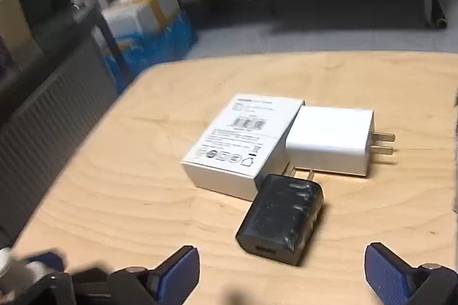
1. Would a person carrying the white charger near 332,140 over to the white box near 239,142 have to move it toward the right or the left side of the photo?
Left
2. In the image, to move the black charger near 282,224 to the white charger near 332,140, is the direction down or up?
Up
3. Does the width of the black charger near 282,224 exceed 8.6 centimetres?
No
4. To reach the black charger near 282,224, which vertical direction in the picture must the white box near 239,142 travel?
Down
